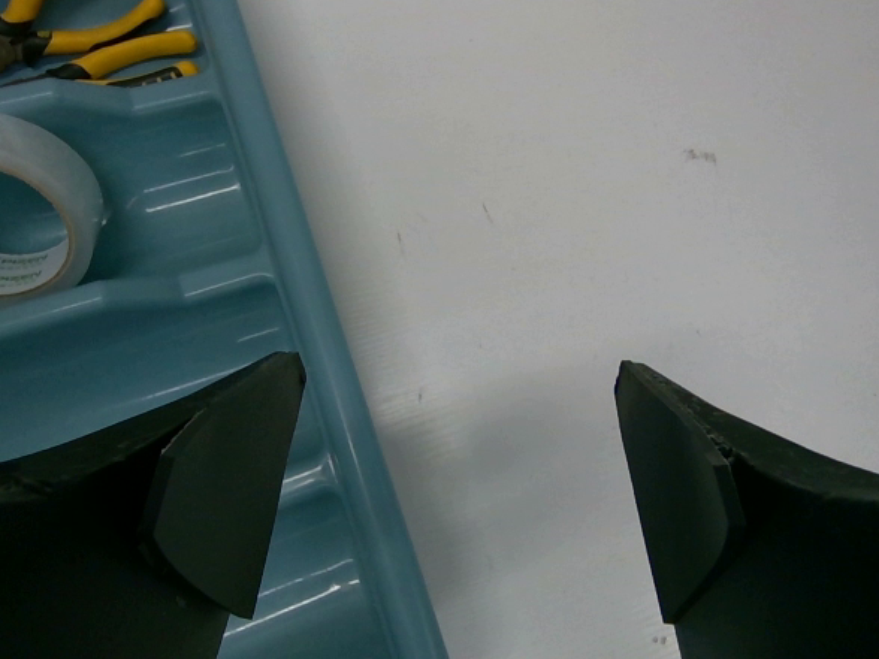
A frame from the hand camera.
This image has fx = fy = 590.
Pulling the blue tray located at (284, 286) toward the side edge of the photo it's closest to: right or left?
Answer: left
If something struck the blue tray located at (284, 286) on its right as seen in the photo, would the blue tray located at (284, 286) move toward the middle or the edge of the frame?
Answer: the edge
